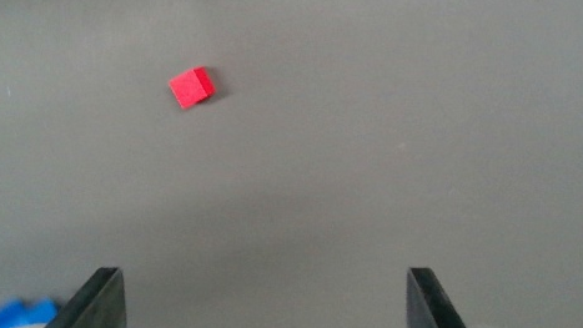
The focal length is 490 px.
Using clock directions with 12 straight ahead, is the red cube located at (191, 85) nearer 9 o'clock or 3 o'clock for someone behind the camera facing the same way? 9 o'clock
Would the red cube located at (191, 85) survive a crop that discards the left half of the image? No
